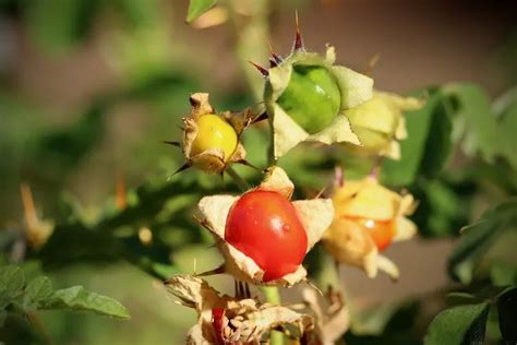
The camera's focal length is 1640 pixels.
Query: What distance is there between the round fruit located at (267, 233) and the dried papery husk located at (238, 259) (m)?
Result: 0.008 metres
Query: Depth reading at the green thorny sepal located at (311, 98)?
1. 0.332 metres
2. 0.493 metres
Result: 1.
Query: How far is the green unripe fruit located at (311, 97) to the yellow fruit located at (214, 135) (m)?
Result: 0.022 metres
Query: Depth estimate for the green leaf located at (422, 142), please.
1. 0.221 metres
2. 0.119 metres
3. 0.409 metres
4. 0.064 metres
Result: 3.
